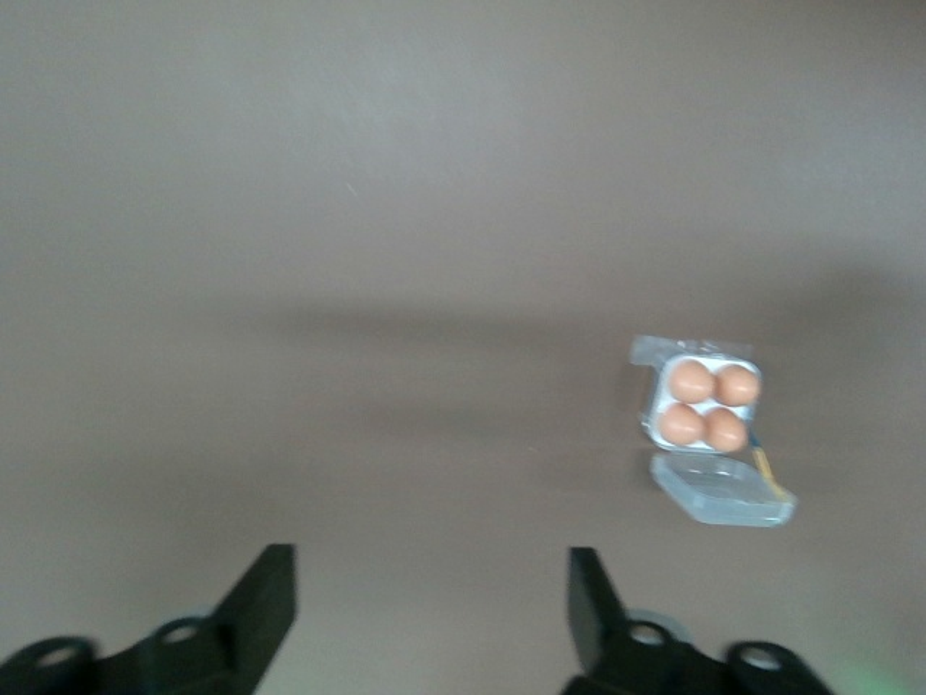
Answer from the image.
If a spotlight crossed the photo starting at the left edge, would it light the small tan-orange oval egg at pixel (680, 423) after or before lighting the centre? after
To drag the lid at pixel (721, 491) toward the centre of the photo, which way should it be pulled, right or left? left
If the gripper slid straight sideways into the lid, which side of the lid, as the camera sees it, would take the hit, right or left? left
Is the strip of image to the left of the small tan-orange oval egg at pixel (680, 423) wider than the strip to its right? yes
